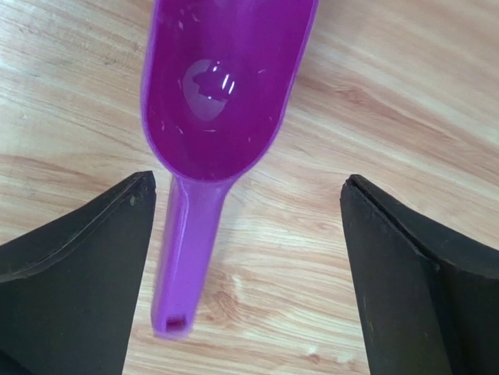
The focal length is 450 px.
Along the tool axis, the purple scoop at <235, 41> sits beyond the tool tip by 2.6 in.
